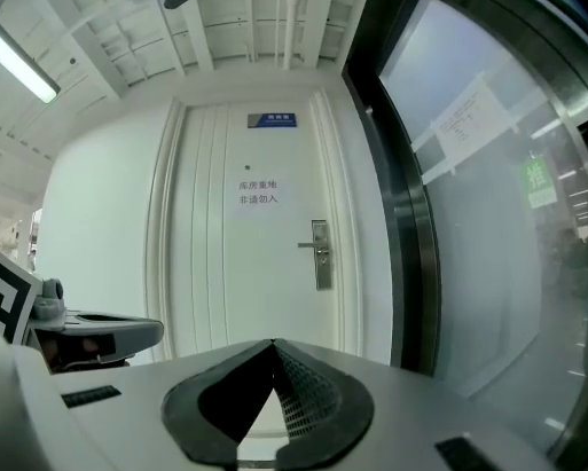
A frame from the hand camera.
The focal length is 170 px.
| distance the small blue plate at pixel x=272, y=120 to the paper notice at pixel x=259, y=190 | 49 cm. |
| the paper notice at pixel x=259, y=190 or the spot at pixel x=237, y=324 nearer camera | The spot at pixel x=237, y=324. |
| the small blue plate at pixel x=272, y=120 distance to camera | 96 cm. |
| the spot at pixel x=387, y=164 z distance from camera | 86 cm. |
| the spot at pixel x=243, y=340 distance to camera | 69 cm. |
